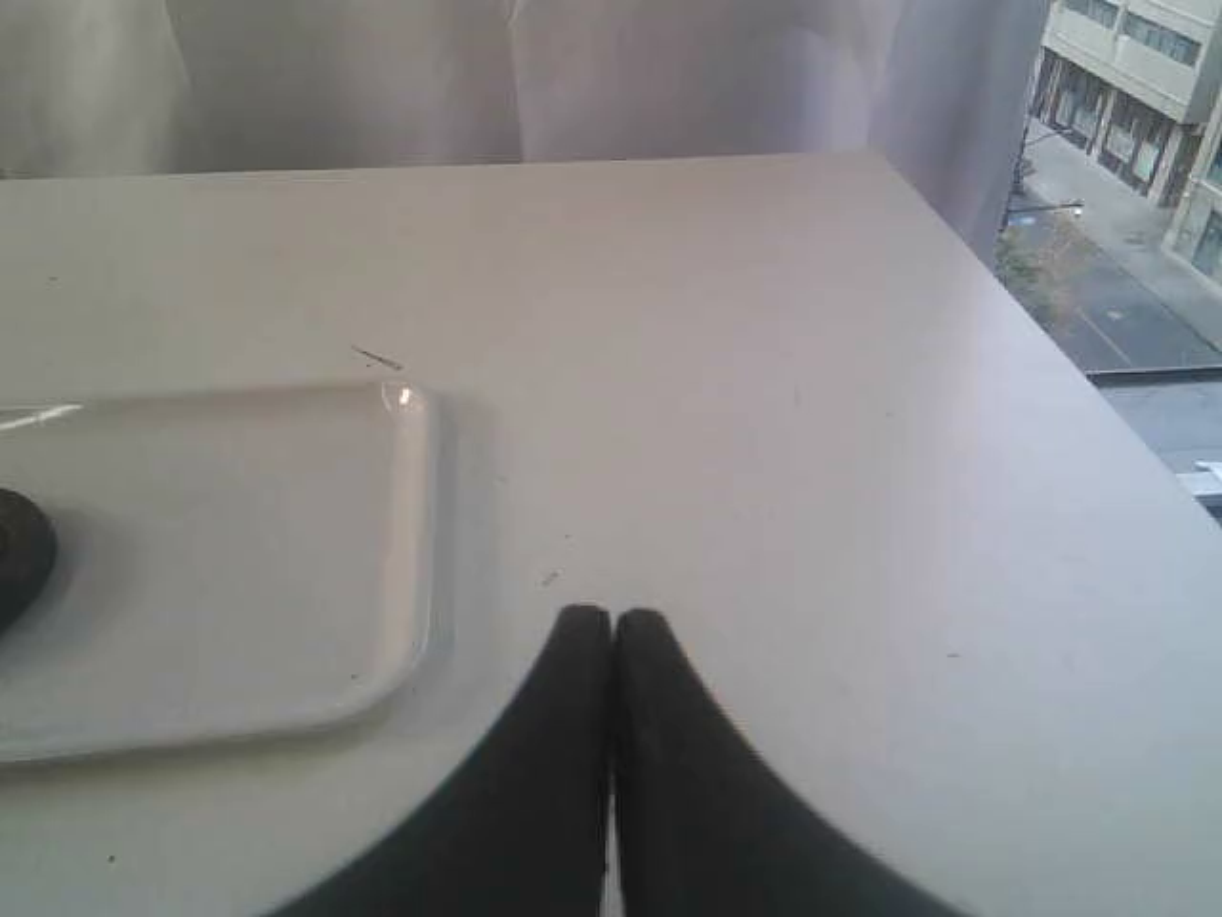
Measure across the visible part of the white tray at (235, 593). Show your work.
Actual size: about 13.4 cm
Opposite edges: (47, 582), (428, 556)
Apparent size = sqrt((428 - 47)^2 + (582 - 556)^2) = 382 px
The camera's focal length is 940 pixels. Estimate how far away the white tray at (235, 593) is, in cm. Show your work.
Depth = focal length * actual size / apparent size = 940 * 13.4 / 382 = 33.0 cm
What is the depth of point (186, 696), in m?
0.29
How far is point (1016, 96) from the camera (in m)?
0.63
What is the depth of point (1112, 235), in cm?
205.0
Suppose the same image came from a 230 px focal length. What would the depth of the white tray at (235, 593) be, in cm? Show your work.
Depth = focal length * actual size / apparent size = 230 * 13.4 / 382 = 8.1 cm
